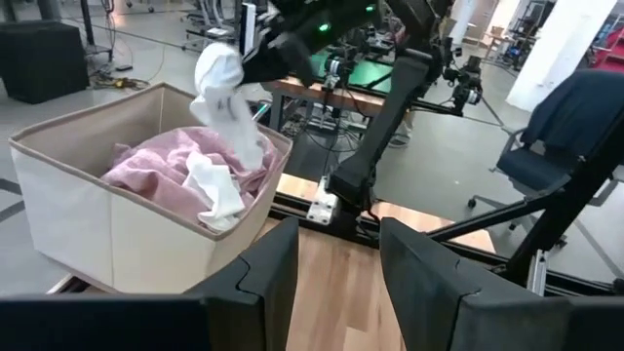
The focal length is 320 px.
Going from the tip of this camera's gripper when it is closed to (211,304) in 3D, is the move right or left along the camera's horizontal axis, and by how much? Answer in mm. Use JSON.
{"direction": "left", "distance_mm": 21}

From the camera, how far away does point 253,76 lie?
390mm

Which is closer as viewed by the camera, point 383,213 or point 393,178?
point 383,213

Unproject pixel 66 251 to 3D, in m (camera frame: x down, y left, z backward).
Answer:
(0.104, 0.356, -0.449)

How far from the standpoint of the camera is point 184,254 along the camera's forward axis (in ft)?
1.26

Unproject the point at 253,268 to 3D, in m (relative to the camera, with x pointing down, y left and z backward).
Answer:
(0.019, 0.013, -0.068)

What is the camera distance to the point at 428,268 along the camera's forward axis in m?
0.07

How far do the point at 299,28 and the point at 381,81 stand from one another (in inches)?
64.27

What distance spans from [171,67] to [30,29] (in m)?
1.55

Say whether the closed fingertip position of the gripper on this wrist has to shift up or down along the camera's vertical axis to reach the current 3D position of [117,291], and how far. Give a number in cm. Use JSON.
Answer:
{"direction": "down", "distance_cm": 15.0}

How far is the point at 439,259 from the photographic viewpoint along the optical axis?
73mm

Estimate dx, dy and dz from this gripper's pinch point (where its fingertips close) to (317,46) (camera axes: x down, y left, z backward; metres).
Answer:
(-0.177, 0.006, -0.267)

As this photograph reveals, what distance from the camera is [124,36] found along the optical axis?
4550 millimetres

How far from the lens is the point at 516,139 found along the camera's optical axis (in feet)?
8.04

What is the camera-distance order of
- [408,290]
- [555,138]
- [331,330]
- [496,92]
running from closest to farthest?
[408,290], [331,330], [555,138], [496,92]

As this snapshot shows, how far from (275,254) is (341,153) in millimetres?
2398

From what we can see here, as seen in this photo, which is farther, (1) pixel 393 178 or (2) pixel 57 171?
(1) pixel 393 178

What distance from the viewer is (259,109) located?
212.0cm

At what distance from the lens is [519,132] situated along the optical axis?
234.0cm

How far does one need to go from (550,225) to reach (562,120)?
1.98m

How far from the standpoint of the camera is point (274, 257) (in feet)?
0.24

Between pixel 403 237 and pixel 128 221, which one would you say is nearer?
pixel 403 237

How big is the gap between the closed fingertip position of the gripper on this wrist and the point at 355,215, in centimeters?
58.5

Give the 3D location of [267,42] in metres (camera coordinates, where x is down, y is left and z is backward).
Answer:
(-0.157, 0.054, -0.364)

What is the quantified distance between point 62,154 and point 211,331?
0.56 m

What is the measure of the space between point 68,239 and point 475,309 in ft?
1.76

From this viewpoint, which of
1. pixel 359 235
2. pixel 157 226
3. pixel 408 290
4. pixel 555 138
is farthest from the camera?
pixel 555 138
